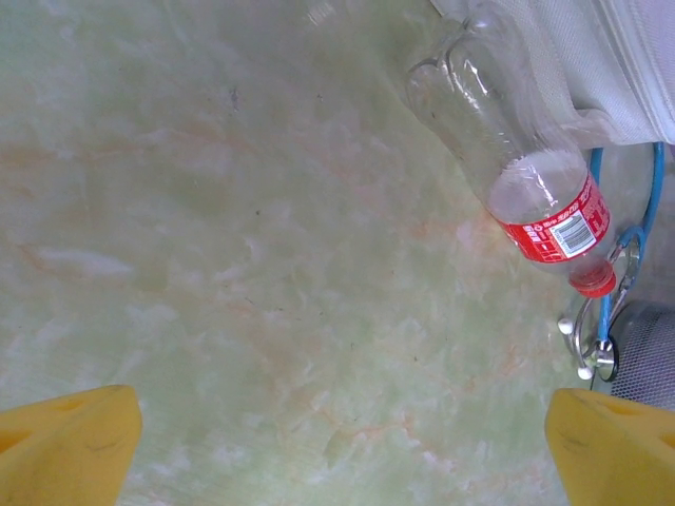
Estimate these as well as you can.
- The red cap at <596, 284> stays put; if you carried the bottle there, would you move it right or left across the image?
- Right.
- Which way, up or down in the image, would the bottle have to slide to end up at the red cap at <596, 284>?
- Down.
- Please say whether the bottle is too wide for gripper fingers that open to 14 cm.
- No.
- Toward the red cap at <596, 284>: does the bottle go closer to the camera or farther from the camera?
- Farther.
